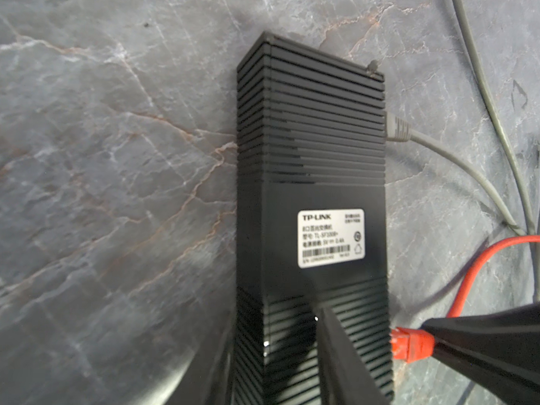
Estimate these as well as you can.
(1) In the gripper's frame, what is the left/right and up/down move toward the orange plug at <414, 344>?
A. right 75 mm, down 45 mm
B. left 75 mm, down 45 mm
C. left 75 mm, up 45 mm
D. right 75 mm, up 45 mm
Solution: A.
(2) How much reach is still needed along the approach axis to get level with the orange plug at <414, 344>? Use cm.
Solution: 2.2 cm
